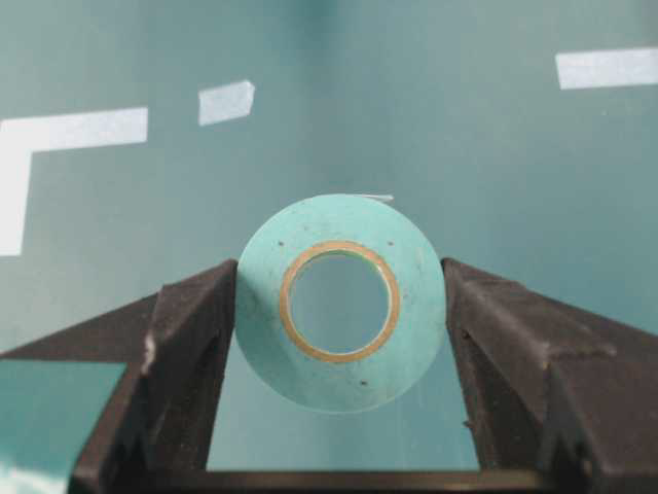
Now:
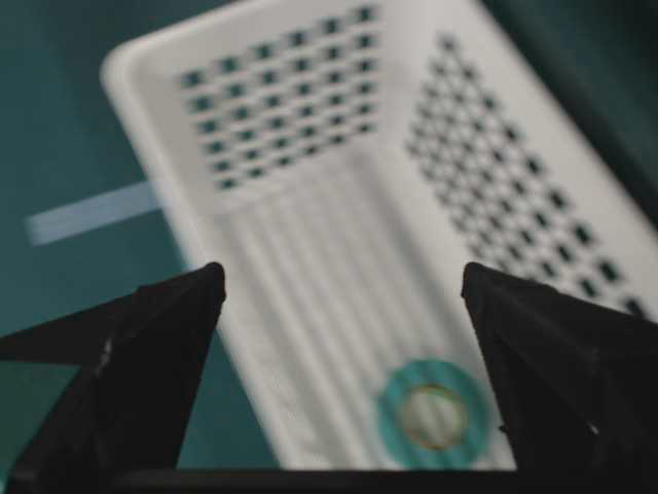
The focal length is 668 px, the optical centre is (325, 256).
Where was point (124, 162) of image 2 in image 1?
out of view
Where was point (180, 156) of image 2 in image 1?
out of view
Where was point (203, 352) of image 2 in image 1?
on the gripper
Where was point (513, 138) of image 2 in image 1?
out of view
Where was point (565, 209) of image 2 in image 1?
out of view
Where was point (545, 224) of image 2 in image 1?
out of view
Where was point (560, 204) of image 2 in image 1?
out of view
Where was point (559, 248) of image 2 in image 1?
out of view
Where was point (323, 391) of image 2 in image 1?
out of view
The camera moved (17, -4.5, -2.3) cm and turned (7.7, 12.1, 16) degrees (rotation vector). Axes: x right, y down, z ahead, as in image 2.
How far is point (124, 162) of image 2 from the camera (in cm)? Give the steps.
Same point in image 1: out of view, so can't triangulate
Depth by eye ≈ 36.8 cm
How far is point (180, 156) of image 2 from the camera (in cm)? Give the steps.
Same point in image 1: out of view, so can't triangulate
Depth by eye ≈ 29.2 cm
